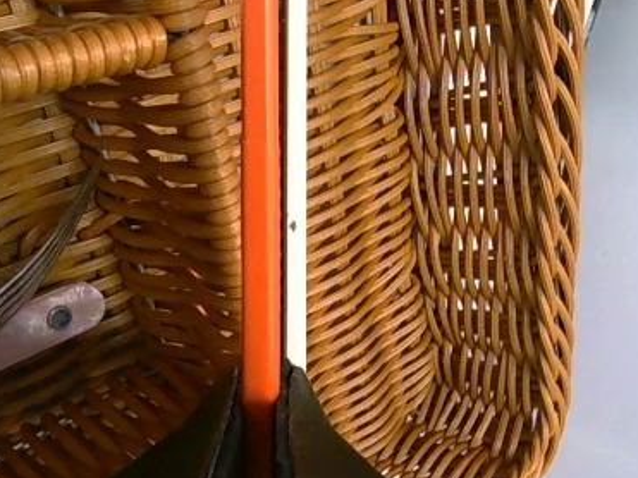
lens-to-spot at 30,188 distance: 16.0cm
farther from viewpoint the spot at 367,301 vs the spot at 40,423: The spot at 367,301
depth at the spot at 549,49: 21.7cm
